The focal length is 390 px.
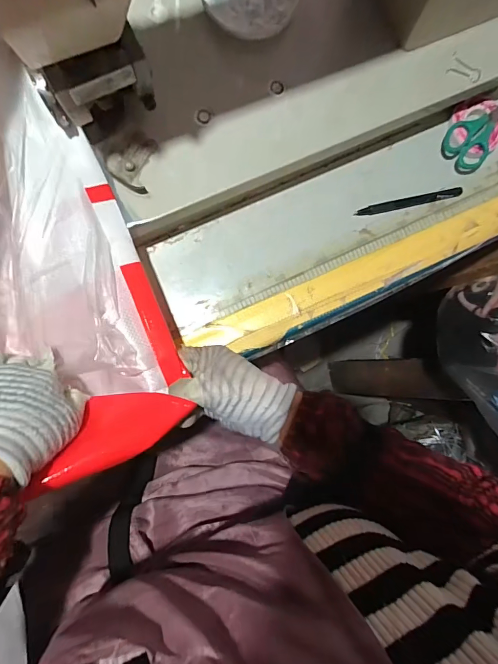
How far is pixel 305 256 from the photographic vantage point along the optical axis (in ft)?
1.423

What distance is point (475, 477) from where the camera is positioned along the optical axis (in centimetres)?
31.0

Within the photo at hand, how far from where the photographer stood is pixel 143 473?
51.5cm

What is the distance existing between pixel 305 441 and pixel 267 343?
12.9cm

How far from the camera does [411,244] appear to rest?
1.432ft

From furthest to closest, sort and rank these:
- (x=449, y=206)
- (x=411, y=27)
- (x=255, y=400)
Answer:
(x=449, y=206), (x=411, y=27), (x=255, y=400)

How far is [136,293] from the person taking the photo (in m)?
0.359

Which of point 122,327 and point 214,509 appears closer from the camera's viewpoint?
point 122,327

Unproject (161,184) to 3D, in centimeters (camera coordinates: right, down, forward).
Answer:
(-7.9, -13.4, 37.7)

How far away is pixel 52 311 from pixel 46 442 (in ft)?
0.424

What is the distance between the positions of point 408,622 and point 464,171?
450mm

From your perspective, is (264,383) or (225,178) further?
(225,178)

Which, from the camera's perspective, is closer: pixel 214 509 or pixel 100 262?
pixel 100 262

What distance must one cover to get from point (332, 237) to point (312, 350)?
72.4 centimetres

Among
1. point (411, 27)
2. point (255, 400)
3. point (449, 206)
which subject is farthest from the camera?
point (449, 206)

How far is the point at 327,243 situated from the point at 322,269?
0.097 ft

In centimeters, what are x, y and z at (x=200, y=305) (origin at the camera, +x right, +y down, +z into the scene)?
(-5.1, -2.6, 42.4)

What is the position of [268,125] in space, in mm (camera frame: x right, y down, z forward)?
(19, -194, 387)

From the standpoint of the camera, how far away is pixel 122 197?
14.67 inches

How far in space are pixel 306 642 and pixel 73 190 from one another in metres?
0.386

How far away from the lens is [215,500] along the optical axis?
1.394 ft

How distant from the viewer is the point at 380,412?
48.49 inches

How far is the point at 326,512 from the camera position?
29.9cm
